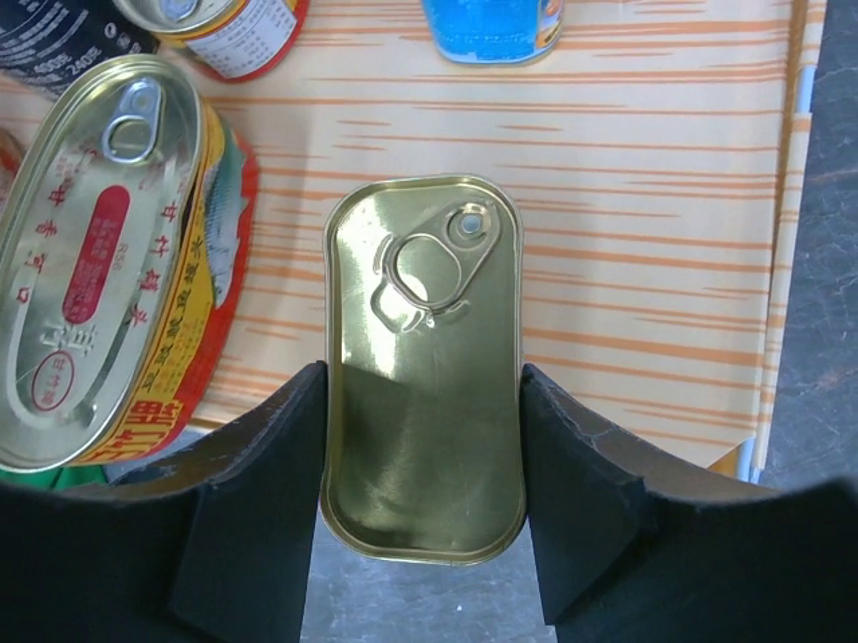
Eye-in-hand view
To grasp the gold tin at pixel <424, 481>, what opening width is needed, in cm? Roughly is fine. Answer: Side to side, the width of the gold tin at pixel <424, 481> is about 5 centimeters.
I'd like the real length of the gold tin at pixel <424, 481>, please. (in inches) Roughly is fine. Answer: Along its longest axis, the gold tin at pixel <424, 481> measures 4 inches.
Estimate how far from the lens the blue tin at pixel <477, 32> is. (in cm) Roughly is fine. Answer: The z-distance from the camera to the blue tin at pixel <477, 32> is 18 centimeters.
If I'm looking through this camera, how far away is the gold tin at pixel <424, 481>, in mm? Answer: The range from the camera to the gold tin at pixel <424, 481> is 131 millimeters.
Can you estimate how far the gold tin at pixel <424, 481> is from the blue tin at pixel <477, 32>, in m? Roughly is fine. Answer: The straight-line distance between the blue tin at pixel <477, 32> and the gold tin at pixel <424, 481> is 0.15 meters.
